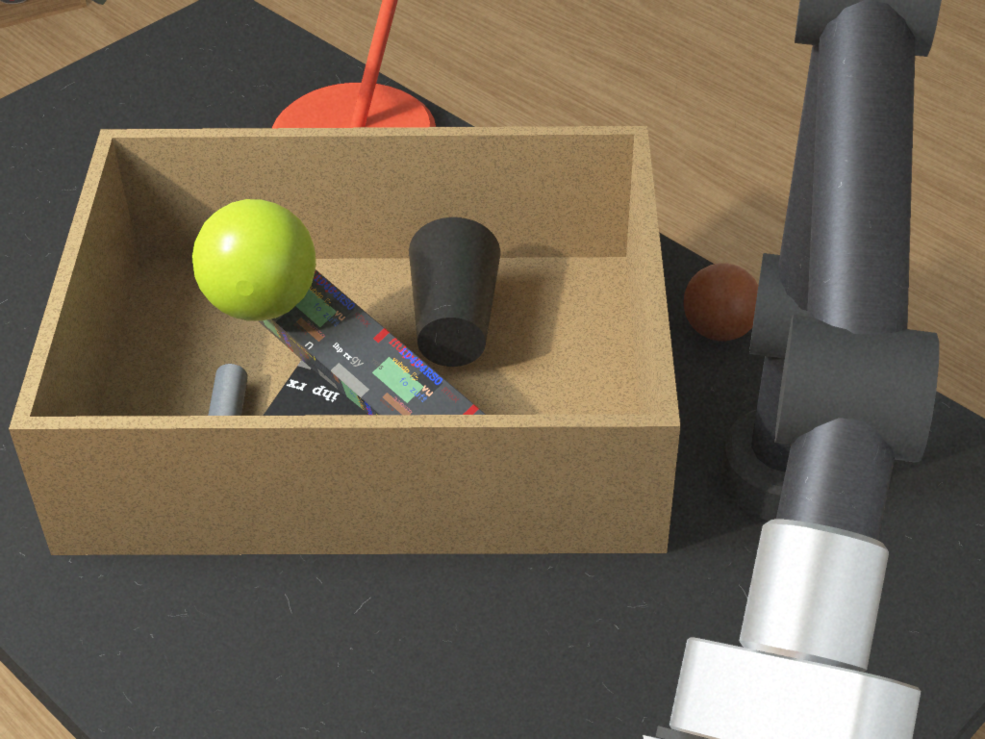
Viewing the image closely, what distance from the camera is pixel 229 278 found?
101.2cm

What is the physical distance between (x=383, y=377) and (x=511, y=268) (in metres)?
0.203

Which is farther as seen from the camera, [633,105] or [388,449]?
[633,105]

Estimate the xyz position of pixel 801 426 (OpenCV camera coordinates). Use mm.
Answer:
(143, 26, 721)

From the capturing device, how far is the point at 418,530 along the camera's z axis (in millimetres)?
998

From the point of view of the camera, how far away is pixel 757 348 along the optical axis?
0.938 metres

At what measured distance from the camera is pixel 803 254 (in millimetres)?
892

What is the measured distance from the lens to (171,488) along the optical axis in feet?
3.184

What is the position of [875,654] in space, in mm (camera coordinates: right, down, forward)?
(234, 174, 955)

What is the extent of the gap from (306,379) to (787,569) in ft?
1.544

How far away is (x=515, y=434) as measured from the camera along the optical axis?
3.065ft

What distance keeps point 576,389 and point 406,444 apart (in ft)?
0.687

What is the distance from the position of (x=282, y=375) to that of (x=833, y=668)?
554 millimetres

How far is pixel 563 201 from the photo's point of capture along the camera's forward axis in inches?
46.39

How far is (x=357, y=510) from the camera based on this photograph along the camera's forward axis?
0.985 metres

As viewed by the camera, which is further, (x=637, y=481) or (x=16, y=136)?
(x=16, y=136)

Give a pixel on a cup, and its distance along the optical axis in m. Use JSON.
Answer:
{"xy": [453, 289], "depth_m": 1.101}

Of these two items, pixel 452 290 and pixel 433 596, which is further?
pixel 452 290
